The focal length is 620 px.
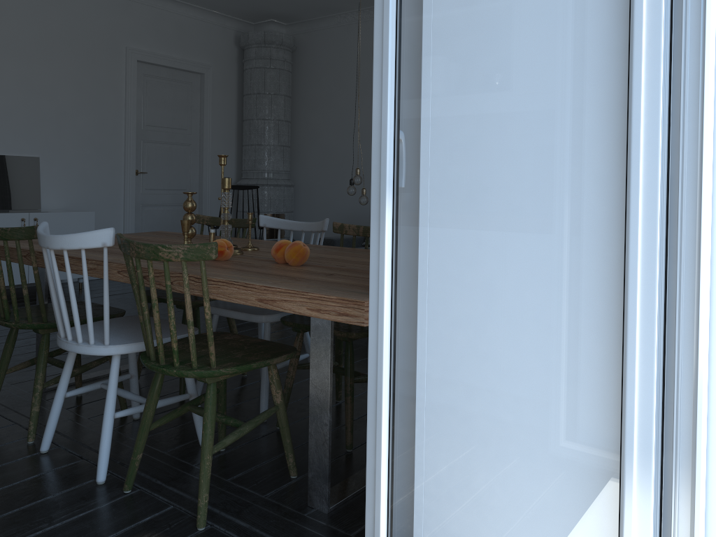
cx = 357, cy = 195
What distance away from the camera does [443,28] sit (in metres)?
16.4

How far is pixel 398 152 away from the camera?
16.4 m

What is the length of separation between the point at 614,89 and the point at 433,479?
11.0 metres

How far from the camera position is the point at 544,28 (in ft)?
54.0

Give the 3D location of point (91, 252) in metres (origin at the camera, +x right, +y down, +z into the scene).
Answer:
(-1.05, 0.22, 2.42)

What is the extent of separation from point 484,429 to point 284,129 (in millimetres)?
10959

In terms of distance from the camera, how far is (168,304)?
1792mm

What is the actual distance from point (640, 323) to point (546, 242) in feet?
53.5

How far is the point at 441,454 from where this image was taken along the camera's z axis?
49.2ft

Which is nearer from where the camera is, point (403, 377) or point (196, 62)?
point (196, 62)

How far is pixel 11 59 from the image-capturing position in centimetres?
570

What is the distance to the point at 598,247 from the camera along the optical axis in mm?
16421

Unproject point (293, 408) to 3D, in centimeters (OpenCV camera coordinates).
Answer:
(-29, 95, 273)

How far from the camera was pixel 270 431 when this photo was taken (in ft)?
8.13

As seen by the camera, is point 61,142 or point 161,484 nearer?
point 161,484

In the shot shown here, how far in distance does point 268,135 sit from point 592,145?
11.7 m

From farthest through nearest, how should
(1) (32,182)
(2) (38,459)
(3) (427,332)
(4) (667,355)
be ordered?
(3) (427,332)
(1) (32,182)
(2) (38,459)
(4) (667,355)

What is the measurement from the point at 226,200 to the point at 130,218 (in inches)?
183

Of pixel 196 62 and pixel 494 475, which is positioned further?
pixel 494 475

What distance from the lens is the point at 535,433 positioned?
15.4 metres

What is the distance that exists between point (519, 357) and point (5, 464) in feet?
50.0

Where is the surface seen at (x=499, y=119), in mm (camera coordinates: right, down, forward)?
(3856, -2048, 16769)

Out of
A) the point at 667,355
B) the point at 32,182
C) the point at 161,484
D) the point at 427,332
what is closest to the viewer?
the point at 667,355
